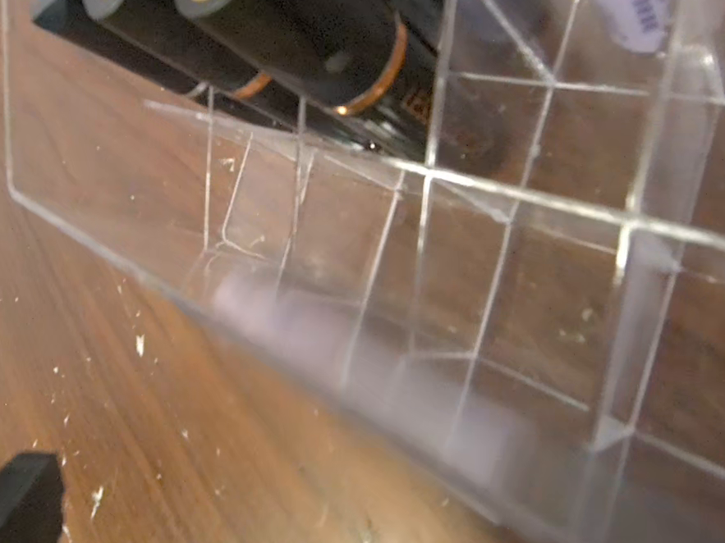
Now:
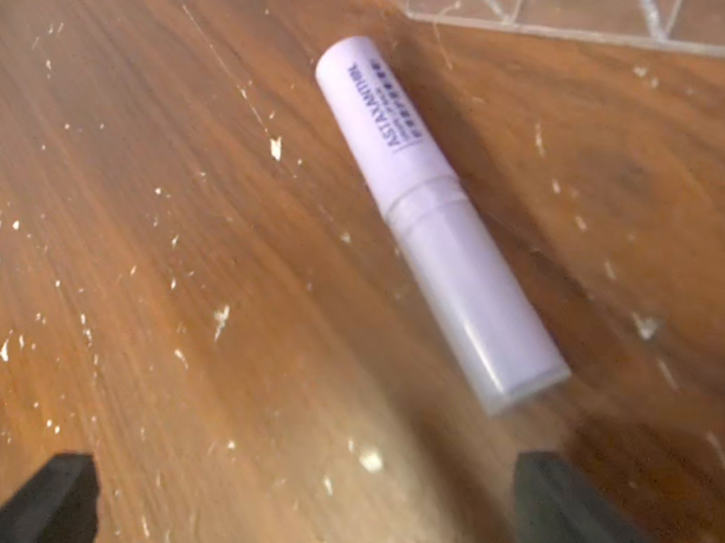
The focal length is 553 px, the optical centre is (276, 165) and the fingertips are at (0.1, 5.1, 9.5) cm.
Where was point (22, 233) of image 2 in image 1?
out of view
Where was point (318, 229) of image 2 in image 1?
[166, 424]
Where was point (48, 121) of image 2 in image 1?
out of view
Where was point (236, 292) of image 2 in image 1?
[108, 475]
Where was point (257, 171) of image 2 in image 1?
[126, 364]
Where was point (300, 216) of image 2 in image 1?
[154, 410]
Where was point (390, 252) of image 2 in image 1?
[214, 451]
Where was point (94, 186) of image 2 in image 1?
[8, 357]
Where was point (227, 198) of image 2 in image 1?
[105, 386]
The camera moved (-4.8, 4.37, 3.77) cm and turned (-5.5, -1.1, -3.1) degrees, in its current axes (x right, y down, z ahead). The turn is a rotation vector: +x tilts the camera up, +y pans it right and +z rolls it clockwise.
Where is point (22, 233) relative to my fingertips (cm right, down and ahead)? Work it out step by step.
In image 1: out of view, so can't triangulate
Estimated depth ≈ 25.6 cm
Right of the camera ≈ -11.8 cm
Down from the camera ≈ 2.9 cm
From the fingertips = (right, down, depth) - fingertips = (-11.8, 2.9, 25.6) - (0.1, 5.1, 9.5) = (-11.9, -2.2, 16.1) cm
Between the fingers? no
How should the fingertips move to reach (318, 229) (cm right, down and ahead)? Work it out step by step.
In image 1: (166, 424)
Lens distortion: small
Corrected for the turn = (166, 424) rotated by (5.5, 1.1, 3.1) degrees = (169, 355)
Disparity in x = 169 - 318 = -149 px
Pixels from centre = 169 - 276 = -107 px
Depth = (focal length · move right - pixels from centre · move ahead) / disparity = (553 · (-4.8) - (-107) · 3.77) / (-149) = (-2654.4 - (-403.39)) / (-149) = -2251.01 / (-149) = 15.1 cm
Right of the camera ≈ 1.1 cm
Down from the camera ≈ 1.6 cm
From the fingertips = (right, down, depth) - fingertips = (1.1, 1.6, 15.1) - (0.1, 5.1, 9.5) = (1.0, -3.5, 5.6) cm
Between the fingers? no
